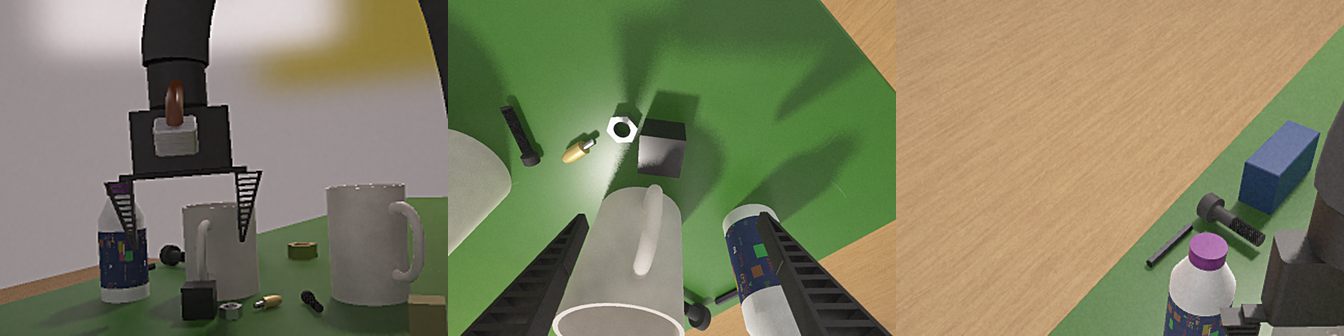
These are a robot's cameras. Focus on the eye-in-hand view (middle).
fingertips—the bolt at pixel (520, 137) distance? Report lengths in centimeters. about 12.9 cm
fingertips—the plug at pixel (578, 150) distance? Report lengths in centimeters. about 9.1 cm
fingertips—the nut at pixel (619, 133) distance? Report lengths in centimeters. about 7.7 cm
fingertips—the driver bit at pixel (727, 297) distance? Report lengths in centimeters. about 23.3 cm
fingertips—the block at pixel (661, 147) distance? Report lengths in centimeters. about 4.6 cm
